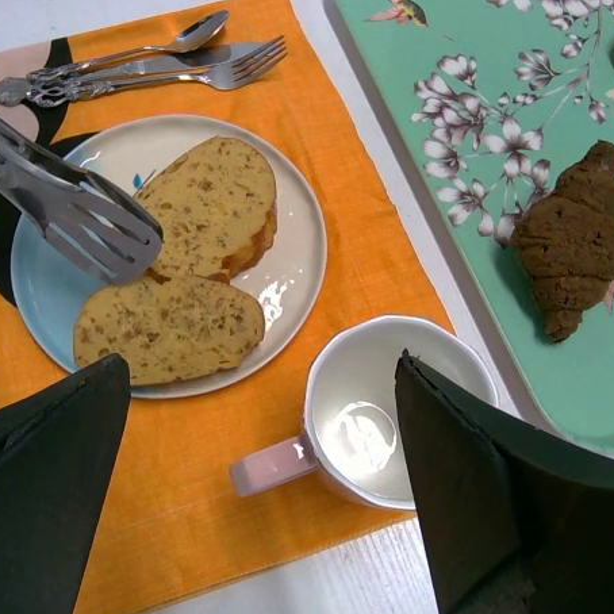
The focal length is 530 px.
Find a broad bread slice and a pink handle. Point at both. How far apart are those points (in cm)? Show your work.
Broad bread slice: pixel (183, 327), depth: about 30.2 cm
Pink handle: pixel (281, 463), depth: about 22.5 cm
Offset in the image plane: about 7.9 cm
Depth offset = 30.2 - 22.5 = 7.7 cm
Distance = sqrt(offset in the image plane^2 + depth offset^2) = sqrt(7.9^2 + 7.7^2) = 11.0 cm
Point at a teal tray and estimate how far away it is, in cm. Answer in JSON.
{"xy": [498, 75], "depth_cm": 42.8}
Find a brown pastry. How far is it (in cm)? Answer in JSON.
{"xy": [574, 244], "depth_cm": 32.3}
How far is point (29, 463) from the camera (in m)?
0.088
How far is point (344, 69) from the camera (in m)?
0.427
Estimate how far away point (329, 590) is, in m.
0.293
